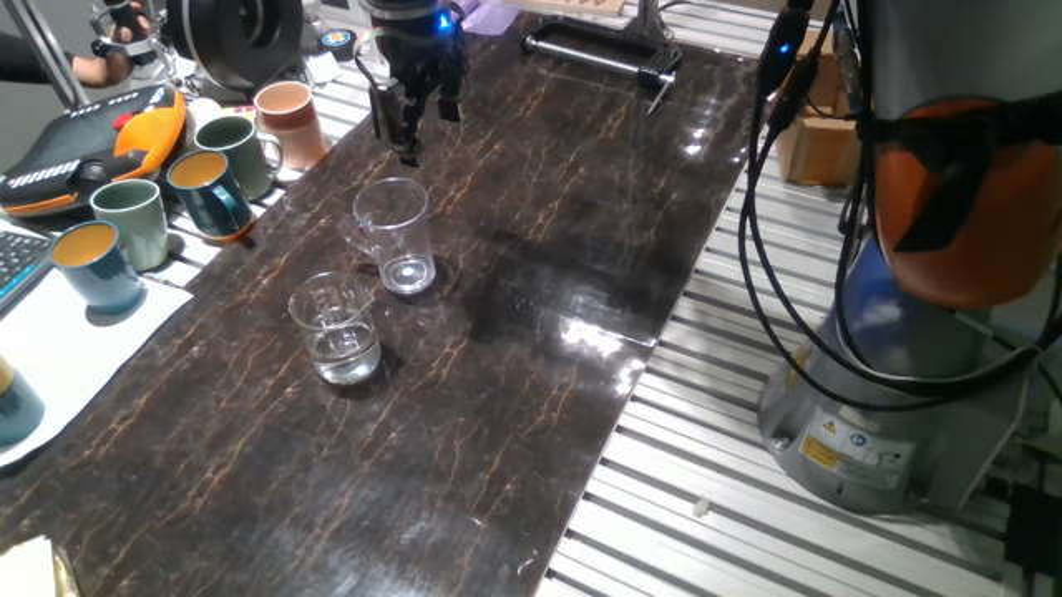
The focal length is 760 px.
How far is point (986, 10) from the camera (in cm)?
43.4
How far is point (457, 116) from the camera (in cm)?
85.5
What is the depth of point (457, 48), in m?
0.808
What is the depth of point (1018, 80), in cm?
44.2
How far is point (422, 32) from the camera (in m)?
0.707
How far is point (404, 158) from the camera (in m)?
0.794
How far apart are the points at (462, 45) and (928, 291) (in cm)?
52.3
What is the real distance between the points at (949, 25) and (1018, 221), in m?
0.126
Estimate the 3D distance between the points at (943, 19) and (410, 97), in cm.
48.1
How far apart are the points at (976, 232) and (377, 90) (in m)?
0.516
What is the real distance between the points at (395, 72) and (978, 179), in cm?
50.8
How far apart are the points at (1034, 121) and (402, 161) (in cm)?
55.7
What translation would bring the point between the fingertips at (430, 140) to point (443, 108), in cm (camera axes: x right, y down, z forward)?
1.3, -3.9, 1.8
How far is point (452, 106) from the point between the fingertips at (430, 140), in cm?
4.6
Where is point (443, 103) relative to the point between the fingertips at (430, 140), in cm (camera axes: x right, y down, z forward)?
1.3, -4.3, 1.3
